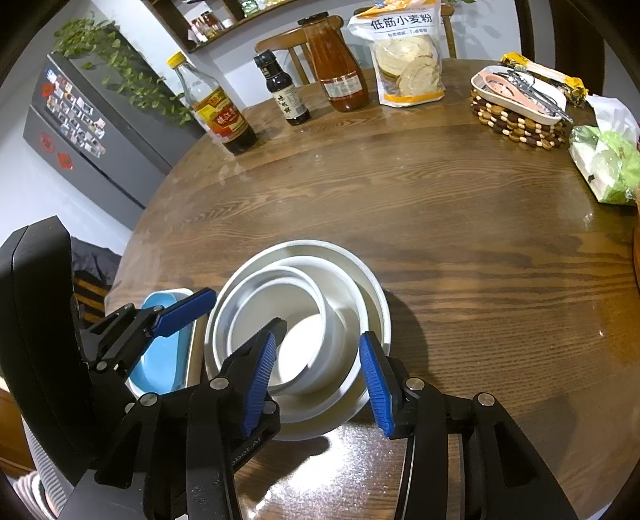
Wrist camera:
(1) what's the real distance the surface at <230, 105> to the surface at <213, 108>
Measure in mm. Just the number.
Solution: 34
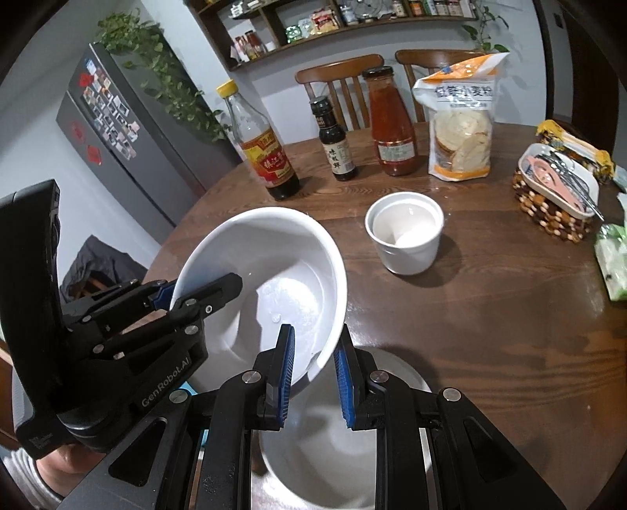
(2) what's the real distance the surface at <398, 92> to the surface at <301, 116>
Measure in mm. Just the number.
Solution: 1214
